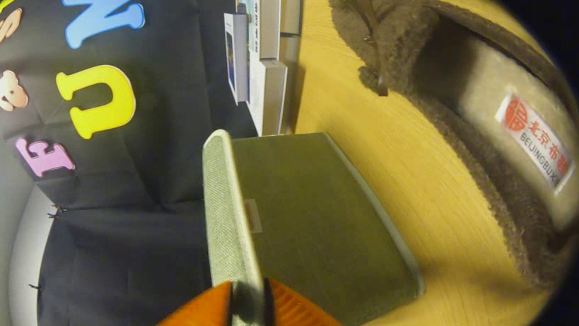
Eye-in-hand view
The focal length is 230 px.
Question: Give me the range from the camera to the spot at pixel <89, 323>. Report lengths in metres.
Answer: About 0.453 m

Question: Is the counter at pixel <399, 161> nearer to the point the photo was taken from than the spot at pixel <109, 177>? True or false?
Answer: True

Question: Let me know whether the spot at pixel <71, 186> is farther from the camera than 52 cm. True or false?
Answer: True

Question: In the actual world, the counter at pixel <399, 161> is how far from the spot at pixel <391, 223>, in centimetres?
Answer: About 7.2 cm

